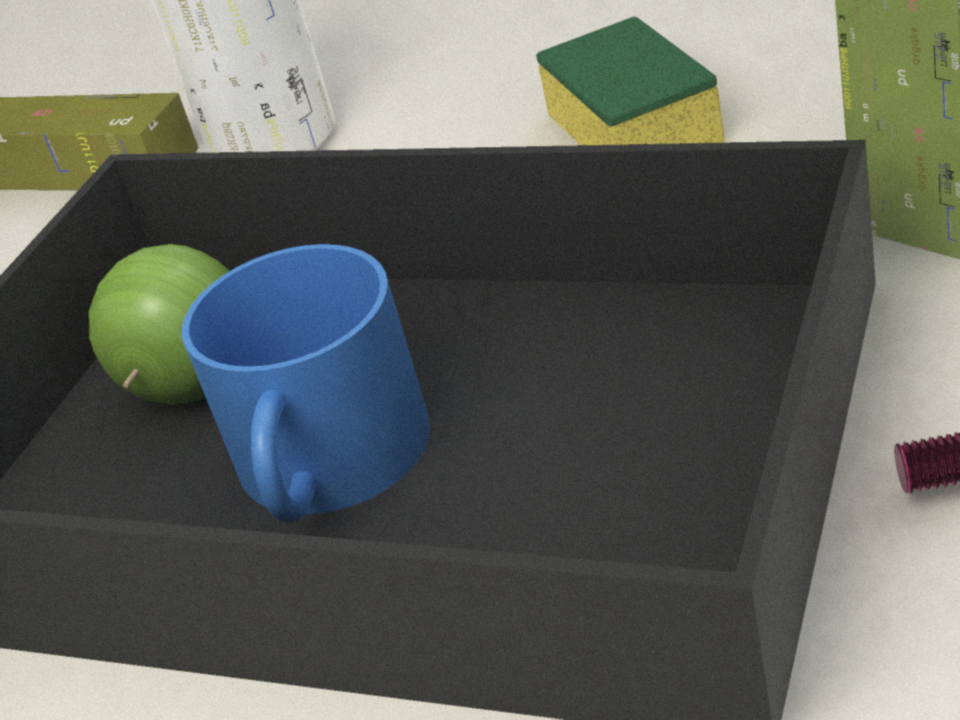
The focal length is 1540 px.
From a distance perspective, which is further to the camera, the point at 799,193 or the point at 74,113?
the point at 74,113

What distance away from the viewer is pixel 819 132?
808mm

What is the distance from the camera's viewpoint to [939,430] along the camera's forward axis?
0.611 m

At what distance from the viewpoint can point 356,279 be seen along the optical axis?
666 mm

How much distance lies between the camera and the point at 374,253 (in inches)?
30.34

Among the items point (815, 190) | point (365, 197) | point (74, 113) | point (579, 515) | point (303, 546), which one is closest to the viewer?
point (303, 546)

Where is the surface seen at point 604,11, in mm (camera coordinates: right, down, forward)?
(79, -221, 979)

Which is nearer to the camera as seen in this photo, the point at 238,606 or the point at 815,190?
the point at 238,606

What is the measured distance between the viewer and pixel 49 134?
914 millimetres

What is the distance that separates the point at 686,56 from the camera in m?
0.819

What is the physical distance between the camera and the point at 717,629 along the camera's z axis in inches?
18.94

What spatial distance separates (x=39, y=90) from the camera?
3.509 feet

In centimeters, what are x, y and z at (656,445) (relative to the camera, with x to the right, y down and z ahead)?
(7.3, 3.5, 63.5)

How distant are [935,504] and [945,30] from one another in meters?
0.197

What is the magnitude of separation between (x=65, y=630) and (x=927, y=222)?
41.1 cm

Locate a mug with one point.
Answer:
(319, 399)

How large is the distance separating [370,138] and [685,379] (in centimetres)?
32.0

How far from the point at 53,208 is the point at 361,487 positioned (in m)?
0.378
